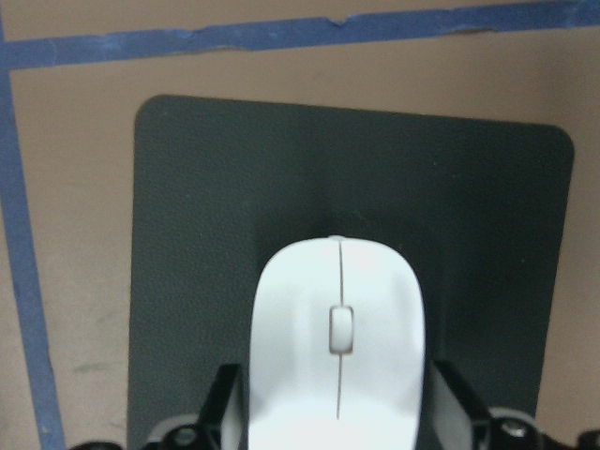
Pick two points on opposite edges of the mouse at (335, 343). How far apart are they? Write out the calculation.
Physical size ≈ 5.5 cm
Edges: (250, 343), (424, 343)
Size in pixels = 424 - 250 = 174 px
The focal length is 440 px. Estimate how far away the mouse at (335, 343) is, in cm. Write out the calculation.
Depth = focal length * physical size / size in pixels = 440 * 5.5 / 174 = 13.9 cm
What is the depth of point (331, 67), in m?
0.160
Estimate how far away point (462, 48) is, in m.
0.160
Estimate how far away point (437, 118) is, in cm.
16.3
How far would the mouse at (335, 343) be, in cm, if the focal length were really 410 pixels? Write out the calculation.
Depth = focal length * physical size / size in pixels = 410 * 5.5 / 174 = 13.0 cm
